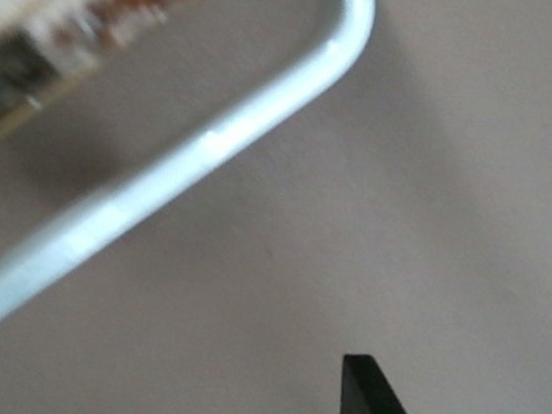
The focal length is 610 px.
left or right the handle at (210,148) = right
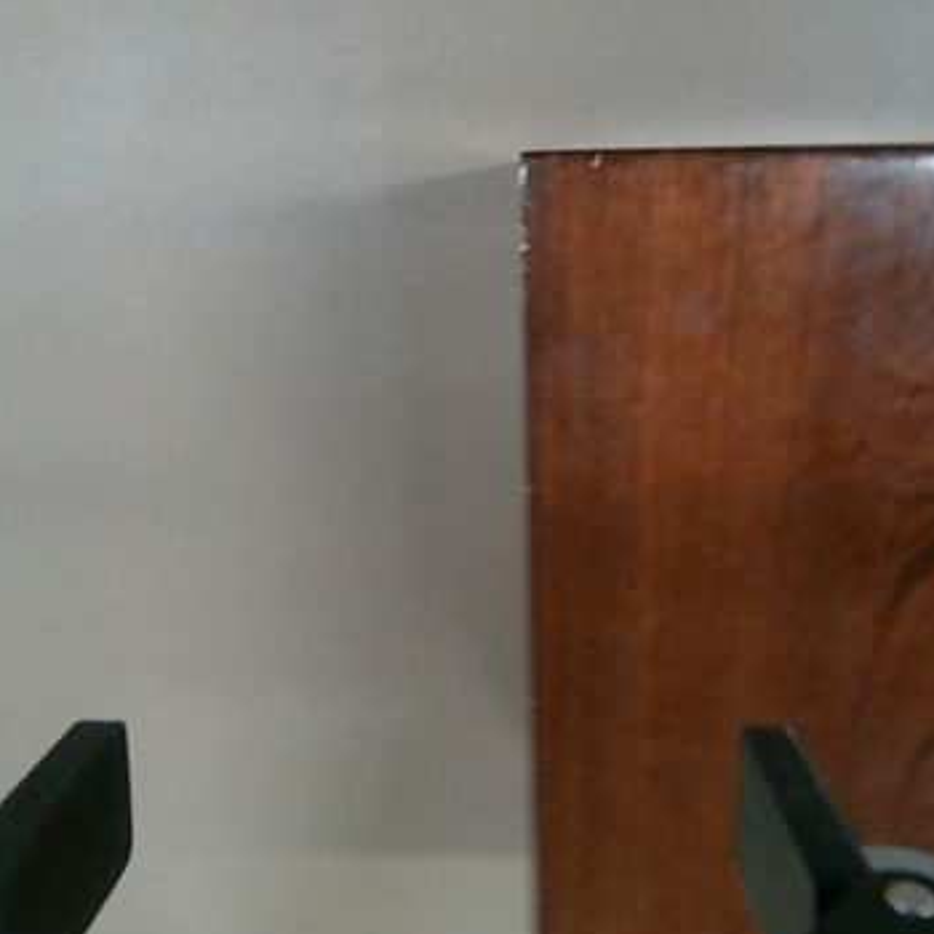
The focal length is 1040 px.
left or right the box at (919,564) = right
